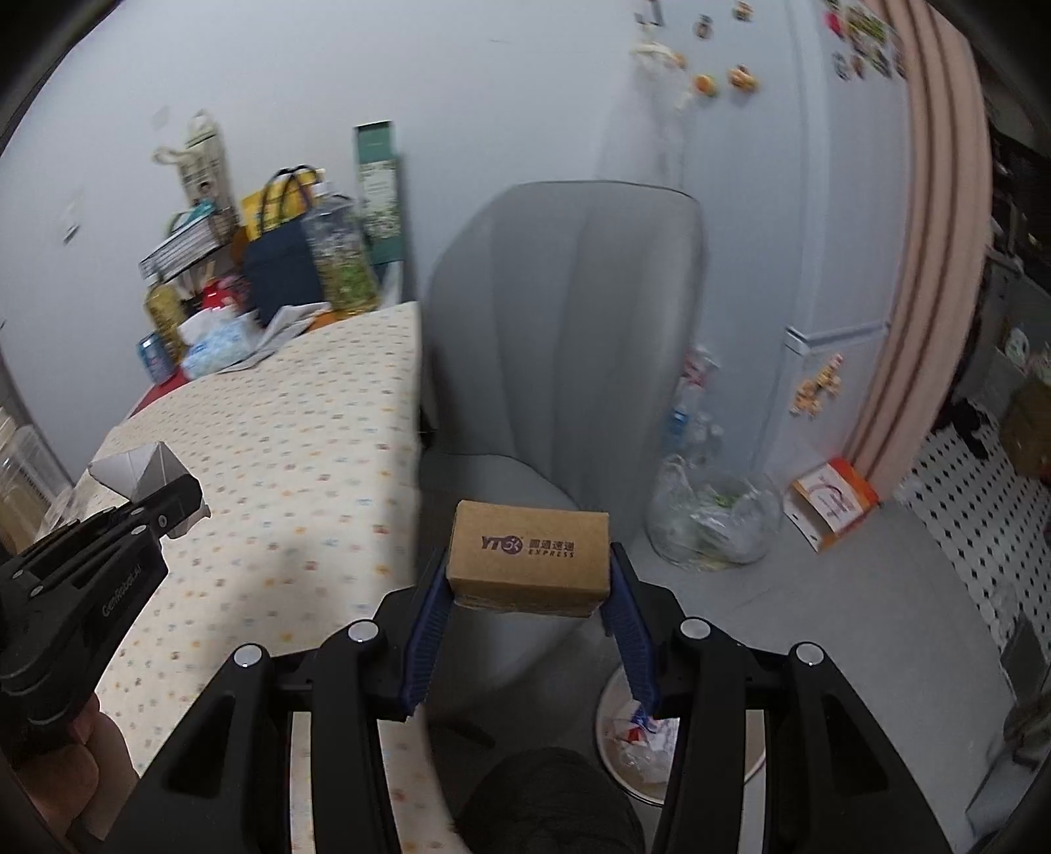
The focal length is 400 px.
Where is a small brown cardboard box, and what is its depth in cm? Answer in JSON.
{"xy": [529, 556], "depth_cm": 10.8}
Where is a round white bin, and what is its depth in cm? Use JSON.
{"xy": [642, 749], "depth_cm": 52.8}
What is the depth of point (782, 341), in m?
0.723
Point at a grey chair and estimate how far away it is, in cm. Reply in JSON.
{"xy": [564, 315], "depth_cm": 52.9}
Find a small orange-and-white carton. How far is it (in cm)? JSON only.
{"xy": [835, 502], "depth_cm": 89.3}
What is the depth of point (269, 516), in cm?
27.3
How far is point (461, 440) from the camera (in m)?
0.734
